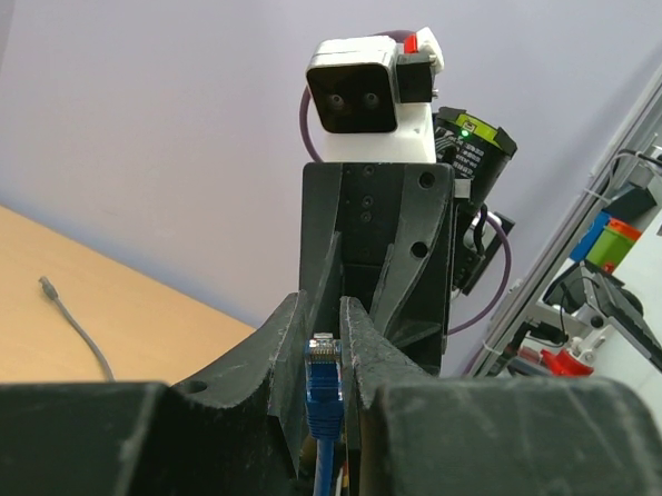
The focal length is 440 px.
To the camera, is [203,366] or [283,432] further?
[203,366]

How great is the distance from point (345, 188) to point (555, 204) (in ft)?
2.199

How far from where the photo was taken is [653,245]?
3344mm

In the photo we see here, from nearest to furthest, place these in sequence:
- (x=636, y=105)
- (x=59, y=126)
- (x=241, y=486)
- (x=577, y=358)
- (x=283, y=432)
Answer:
(x=241, y=486)
(x=283, y=432)
(x=636, y=105)
(x=59, y=126)
(x=577, y=358)

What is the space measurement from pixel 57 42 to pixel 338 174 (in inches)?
31.79

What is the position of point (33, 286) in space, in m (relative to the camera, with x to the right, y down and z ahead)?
(-0.463, 0.060, 0.682)

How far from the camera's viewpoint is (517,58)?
69.6 cm

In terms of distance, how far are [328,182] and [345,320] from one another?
10.6 centimetres

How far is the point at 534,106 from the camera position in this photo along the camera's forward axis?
28.09 inches

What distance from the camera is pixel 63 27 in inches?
29.95

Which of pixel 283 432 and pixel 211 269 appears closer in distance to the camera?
pixel 283 432

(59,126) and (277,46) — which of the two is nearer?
(277,46)

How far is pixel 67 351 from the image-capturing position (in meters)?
0.598

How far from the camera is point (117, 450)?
0.031 m

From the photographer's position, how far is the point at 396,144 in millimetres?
221

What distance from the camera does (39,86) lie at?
795 millimetres

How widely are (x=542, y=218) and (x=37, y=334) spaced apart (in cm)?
81.6

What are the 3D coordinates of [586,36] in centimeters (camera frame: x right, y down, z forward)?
(40.5, -33.6, 67.9)

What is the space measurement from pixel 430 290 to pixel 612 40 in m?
0.711

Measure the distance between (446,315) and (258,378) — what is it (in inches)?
6.22

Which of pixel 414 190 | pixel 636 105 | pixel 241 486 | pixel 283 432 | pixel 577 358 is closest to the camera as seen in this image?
pixel 241 486

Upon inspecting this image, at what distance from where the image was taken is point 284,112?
756 mm

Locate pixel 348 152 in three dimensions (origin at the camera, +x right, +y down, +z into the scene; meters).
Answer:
(0.009, -0.050, 0.230)
